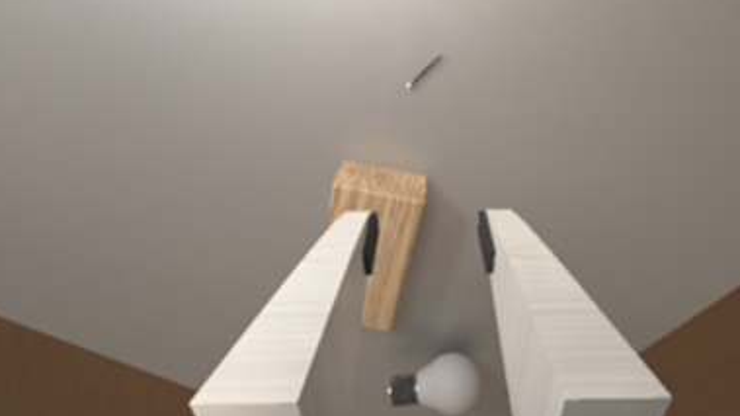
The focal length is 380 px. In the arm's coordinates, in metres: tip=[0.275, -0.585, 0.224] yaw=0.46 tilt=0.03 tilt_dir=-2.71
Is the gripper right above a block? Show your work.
Block: pixel (395, 229)
Going straight down, the gripper lands at: (433, 89)
Offset right in the picture ≈ -0.024 m
Offset up in the picture ≈ -0.080 m
Picture right, in the arm's axes = (cos(yaw), sin(yaw)) = (cos(0.46), sin(0.46)) = (0.896, 0.444)
Picture up, in the arm's axes = (-sin(yaw), cos(yaw)) = (-0.444, 0.896)
Move = offset right × picture right + offset up × picture up = -0.024 × (0.896, 0.444) + (-0.080) × (-0.444, 0.896) = (0.014, -0.082) m
Goal = tip + move = (0.275, -0.585) + (0.014, -0.082) = (0.289, -0.667) m
Length of the move = √(0.014² + (-0.082)²) = 0.083 m
Lined up (within 0.02 m)? 0.083 ≥ 0.02, so no
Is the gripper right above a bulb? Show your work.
Bulb: pixel (440, 385)
Going straight down, the gripper lands at: (433, 89)
Offset right in the picture ≈ 0.006 m
Offset up in the picture ≈ -0.236 m
Picture right, in the arm's axes = (cos(yaw), sin(yaw)) = (cos(0.46), sin(0.46)) = (0.896, 0.444)
Picture up, in the arm's axes = (-sin(yaw), cos(yaw)) = (-0.444, 0.896)
Move = offset right × picture right + offset up × picture up = 0.006 × (0.896, 0.444) + (-0.236) × (-0.444, 0.896) = (0.110, -0.209) m
Goal = tip + move = (0.275, -0.585) + (0.110, -0.209) = (0.385, -0.794) m
Length of the move = √(0.110² + (-0.209)²) = 0.236 m
Lined up (within 0.02 m)? 0.236 ≥ 0.02, so no
